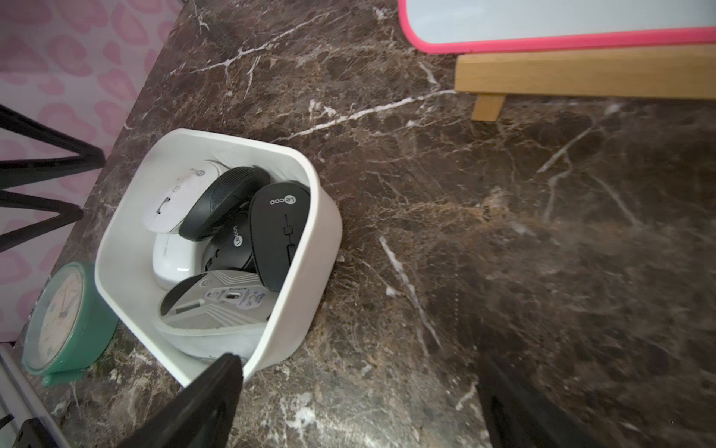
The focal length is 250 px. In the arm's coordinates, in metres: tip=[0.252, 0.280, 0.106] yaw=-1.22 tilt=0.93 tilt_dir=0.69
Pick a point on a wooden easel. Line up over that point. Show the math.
Wooden easel: pixel (496, 70)
Where the gripper would land: (411, 354)
Gap right in the picture ≈ 0.076 m
Gap up in the picture ≈ 0.150 m
Picture right, in the arm's axes = (cos(yaw), sin(yaw)) = (cos(-1.22), sin(-1.22)) = (0.344, -0.939)
Picture up, in the arm's axes = (-sin(yaw), cos(yaw)) = (0.939, 0.344)
Move = gap right × picture right + gap up × picture up = 0.076 × (0.344, -0.939) + 0.150 × (0.939, 0.344) = (0.167, -0.020) m
Goal = tip + move = (0.252, 0.280) + (0.167, -0.020) = (0.419, 0.260) m
Length of the move = √(0.167² + (-0.020)²) = 0.168 m
Already lined up (within 0.02 m)? 0.168 ≥ 0.02, so no
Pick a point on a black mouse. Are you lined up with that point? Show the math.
Black mouse: pixel (282, 201)
Where the gripper would land: (411, 354)
Gap right in the picture ≈ -0.085 m
Gap up in the picture ≈ 0.103 m
Picture right, in the arm's axes = (cos(yaw), sin(yaw)) = (cos(-1.22), sin(-1.22)) = (0.344, -0.939)
Picture up, in the arm's axes = (-sin(yaw), cos(yaw)) = (0.939, 0.344)
Move = gap right × picture right + gap up × picture up = -0.085 × (0.344, -0.939) + 0.103 × (0.939, 0.344) = (0.067, 0.115) m
Goal = tip + move = (0.252, 0.280) + (0.067, 0.115) = (0.319, 0.395) m
Length of the move = √(0.067² + 0.115²) = 0.133 m
Lined up (within 0.02 m)? 0.133 ≥ 0.02, so no
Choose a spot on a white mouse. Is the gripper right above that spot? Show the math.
White mouse: pixel (167, 210)
Where the gripper would land: (411, 354)
Gap right in the picture ≈ -0.219 m
Gap up in the picture ≈ 0.115 m
Picture right, in the arm's axes = (cos(yaw), sin(yaw)) = (cos(-1.22), sin(-1.22)) = (0.344, -0.939)
Picture up, in the arm's axes = (-sin(yaw), cos(yaw)) = (0.939, 0.344)
Move = gap right × picture right + gap up × picture up = -0.219 × (0.344, -0.939) + 0.115 × (0.939, 0.344) = (0.033, 0.245) m
Goal = tip + move = (0.252, 0.280) + (0.033, 0.245) = (0.285, 0.525) m
Length of the move = √(0.033² + 0.245²) = 0.247 m
Lined up (within 0.02 m)? 0.247 ≥ 0.02, so no
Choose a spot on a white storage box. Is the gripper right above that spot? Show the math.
White storage box: pixel (130, 290)
Where the gripper would land: (411, 354)
Gap right in the picture ≈ -0.262 m
Gap up in the picture ≈ 0.047 m
Picture right, in the arm's axes = (cos(yaw), sin(yaw)) = (cos(-1.22), sin(-1.22)) = (0.344, -0.939)
Picture up, in the arm's axes = (-sin(yaw), cos(yaw)) = (0.939, 0.344)
Move = gap right × picture right + gap up × picture up = -0.262 × (0.344, -0.939) + 0.047 × (0.939, 0.344) = (-0.046, 0.262) m
Goal = tip + move = (0.252, 0.280) + (-0.046, 0.262) = (0.206, 0.542) m
Length of the move = √((-0.046)² + 0.262²) = 0.266 m
Lined up (within 0.02 m)? 0.266 ≥ 0.02, so no
